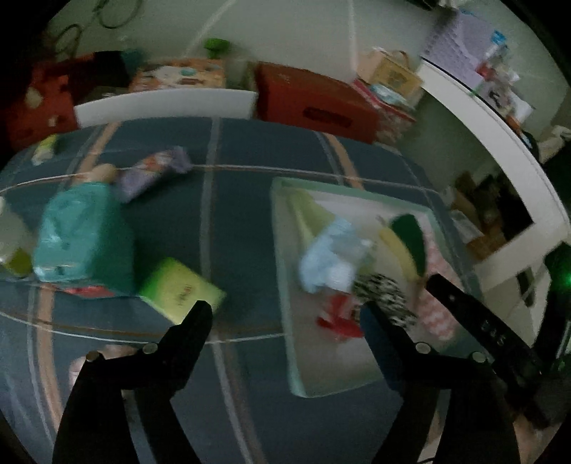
front-most of the surface at <151, 227>, the surface at <318, 187> ... surface at <151, 227>
farther from lens, the surface at <413, 291> or the surface at <377, 77> ... surface at <377, 77>
camera-nearest of the surface at <339, 260> and the surface at <387, 334> ... surface at <387, 334>
viewer distance to the surface at <391, 349> (inches) ... 2.9
3D dist the surface at <151, 227> to the surface at <339, 260> (inches) ... 7.7
